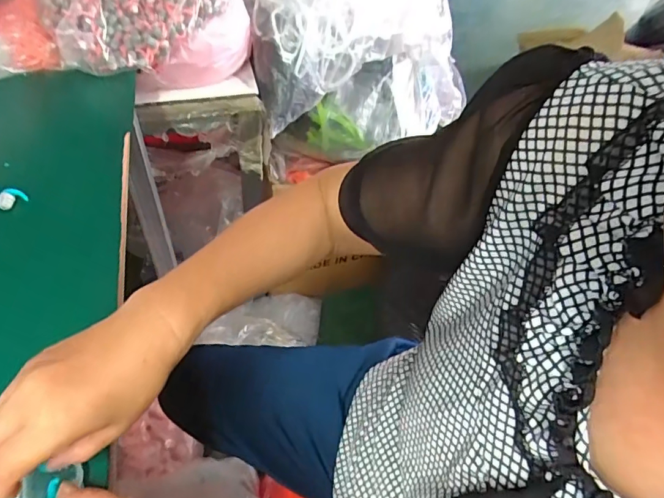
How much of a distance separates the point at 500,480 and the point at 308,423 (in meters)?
0.284

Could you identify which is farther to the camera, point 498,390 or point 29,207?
point 29,207

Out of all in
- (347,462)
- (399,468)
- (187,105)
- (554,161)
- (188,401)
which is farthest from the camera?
(187,105)

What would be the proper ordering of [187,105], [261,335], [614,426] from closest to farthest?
1. [614,426]
2. [187,105]
3. [261,335]

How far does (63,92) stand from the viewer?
60.3 centimetres

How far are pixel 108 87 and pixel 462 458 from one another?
612 millimetres

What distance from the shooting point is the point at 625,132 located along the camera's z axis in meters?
0.219

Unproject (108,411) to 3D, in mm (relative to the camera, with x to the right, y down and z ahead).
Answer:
(-130, 94, 259)

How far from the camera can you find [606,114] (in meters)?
0.226

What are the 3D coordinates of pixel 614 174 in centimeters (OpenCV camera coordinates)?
(12.5, -3.4, 21.6)

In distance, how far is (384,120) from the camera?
2.958 feet

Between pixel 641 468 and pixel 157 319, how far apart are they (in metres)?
0.259

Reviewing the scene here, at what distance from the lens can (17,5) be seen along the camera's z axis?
655 mm

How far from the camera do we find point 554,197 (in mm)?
249

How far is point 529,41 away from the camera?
1849mm

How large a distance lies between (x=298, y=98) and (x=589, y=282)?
0.650 m

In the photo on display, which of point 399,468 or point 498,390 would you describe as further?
point 399,468

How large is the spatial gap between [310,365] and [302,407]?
0.196 ft

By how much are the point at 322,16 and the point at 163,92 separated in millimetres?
314

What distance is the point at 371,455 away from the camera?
392 millimetres

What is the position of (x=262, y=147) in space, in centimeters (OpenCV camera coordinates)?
(-12.9, -18.5, 83.7)

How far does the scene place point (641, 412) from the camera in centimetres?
20.2

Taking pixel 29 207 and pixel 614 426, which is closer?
pixel 614 426
